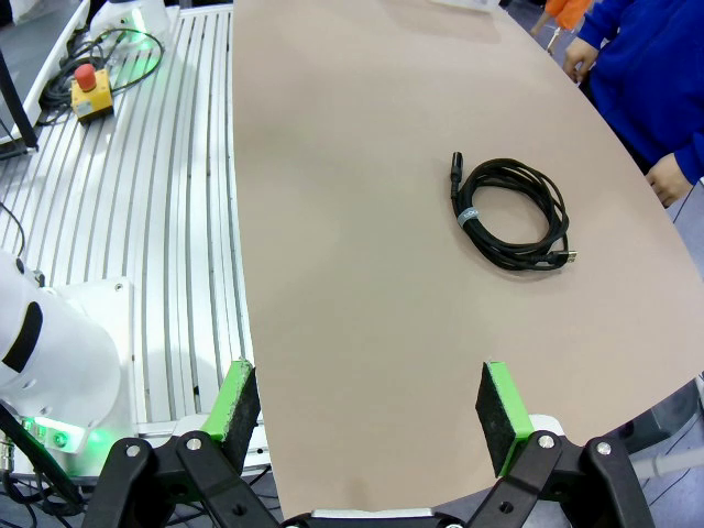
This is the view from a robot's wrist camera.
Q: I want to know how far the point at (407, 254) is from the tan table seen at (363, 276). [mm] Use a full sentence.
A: Measured point to point, the point at (407, 254) and the tan table seen at (363, 276) are 48 mm apart.
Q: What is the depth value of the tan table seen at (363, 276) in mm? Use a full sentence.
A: In camera coordinates, the tan table seen at (363, 276) has a depth of 342 mm.
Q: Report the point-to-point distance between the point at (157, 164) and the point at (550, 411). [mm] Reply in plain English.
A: Straight-line distance, the point at (157, 164) to the point at (550, 411): 615 mm.
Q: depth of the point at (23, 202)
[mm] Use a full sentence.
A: The point at (23, 202) lies at roughly 494 mm from the camera.
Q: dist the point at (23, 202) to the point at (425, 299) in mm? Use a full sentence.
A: The estimated distance from the point at (425, 299) to the point at (23, 202) is 650 mm.
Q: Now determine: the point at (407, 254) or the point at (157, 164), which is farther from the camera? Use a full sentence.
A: Comparing how far the point at (407, 254) and the point at (157, 164) are from the camera, the farther is the point at (157, 164).
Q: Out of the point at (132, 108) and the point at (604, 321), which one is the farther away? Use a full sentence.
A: Given the point at (132, 108) and the point at (604, 321), the farther one from the lens is the point at (132, 108).
